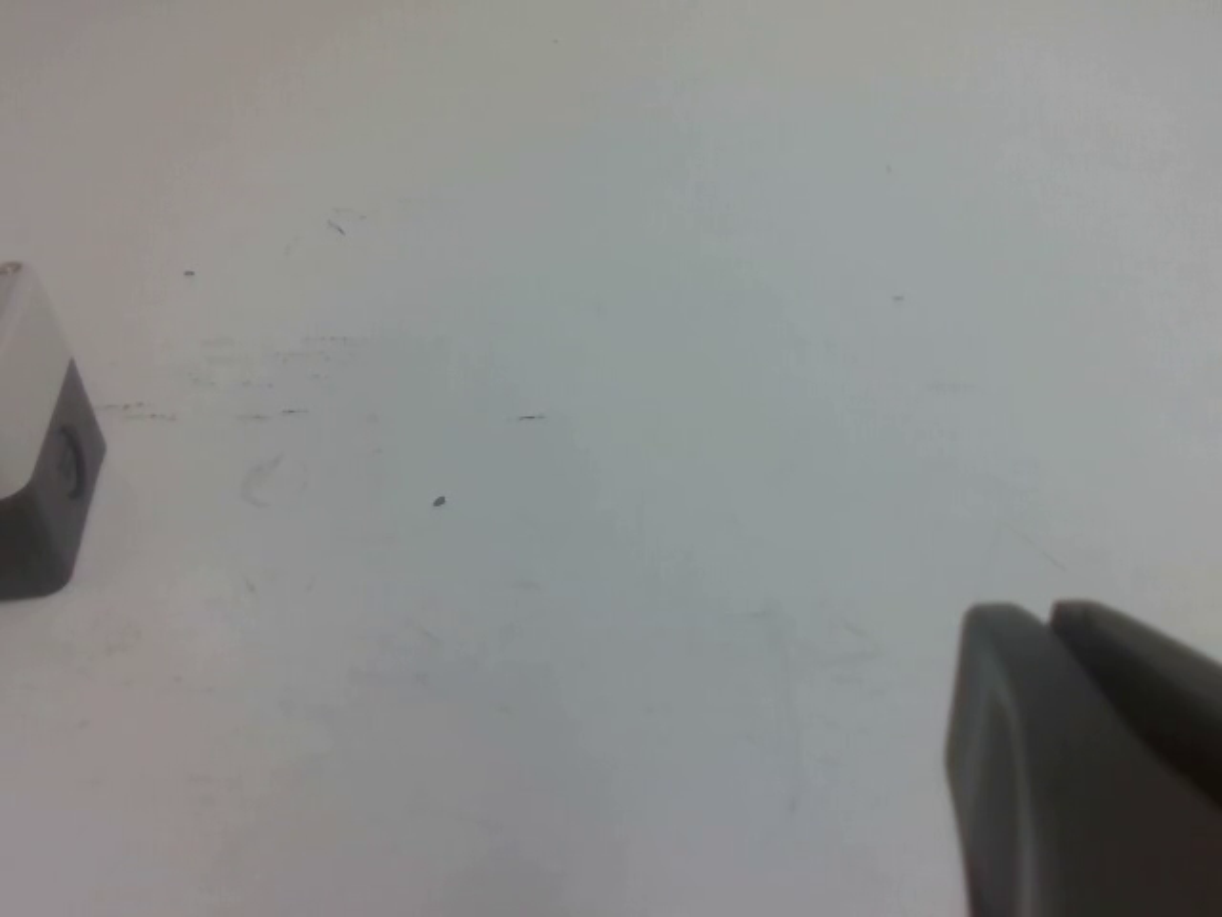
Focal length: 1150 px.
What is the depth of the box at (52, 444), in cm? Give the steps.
Real size ~ 7.9 cm
Endpoints: (52, 312), (52, 593)
Size in the image = 593 - 312 = 281 px
Depth = focal length * real size / size in the image = 1150 * 7.9 / 281 = 32.3 cm
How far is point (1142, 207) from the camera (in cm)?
45.6
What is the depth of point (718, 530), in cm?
32.7
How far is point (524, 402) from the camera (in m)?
0.38
